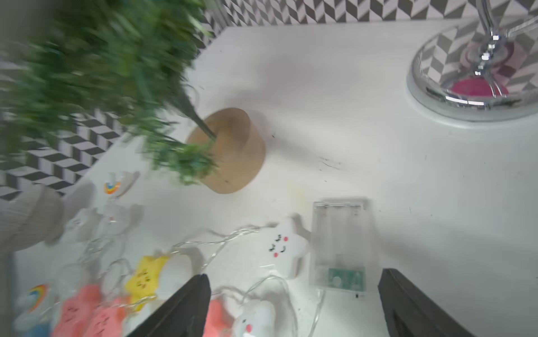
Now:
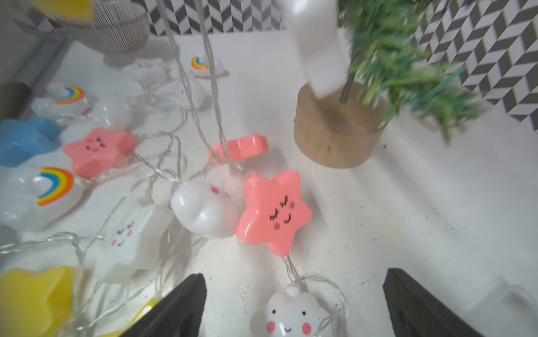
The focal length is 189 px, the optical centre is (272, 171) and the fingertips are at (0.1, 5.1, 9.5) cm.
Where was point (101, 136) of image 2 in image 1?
[70, 305]
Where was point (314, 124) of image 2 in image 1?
[209, 175]
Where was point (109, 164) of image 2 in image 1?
[88, 317]
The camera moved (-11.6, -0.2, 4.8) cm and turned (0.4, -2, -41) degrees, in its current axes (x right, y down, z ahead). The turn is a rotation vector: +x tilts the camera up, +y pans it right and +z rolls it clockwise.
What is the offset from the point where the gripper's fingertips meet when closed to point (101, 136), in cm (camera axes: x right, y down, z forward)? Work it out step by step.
In image 1: (70, 305)
Lens distortion: small, but non-square pixels can throw off triangulation
Estimated depth ≈ 21.0 cm
Right of the camera ≈ -19.2 cm
Down from the camera ≈ -3.6 cm
From the fingertips = (right, down, depth) − fingertips = (-19.2, -3.6, 21.0) − (0.1, 5.1, 9.5) = (-19.3, -8.7, 11.5) cm
Between the fingers? no
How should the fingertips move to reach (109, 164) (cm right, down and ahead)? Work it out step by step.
In image 1: (88, 317)
Lens distortion: small, but non-square pixels can throw off triangulation
Estimated depth ≈ 20.0 cm
Right of the camera ≈ -17.4 cm
Down from the camera ≈ -0.7 cm
From the fingertips = (right, down, depth) − fingertips = (-17.4, -0.7, 20.0) − (0.1, 5.1, 9.5) = (-17.5, -5.8, 10.5) cm
Between the fingers? no
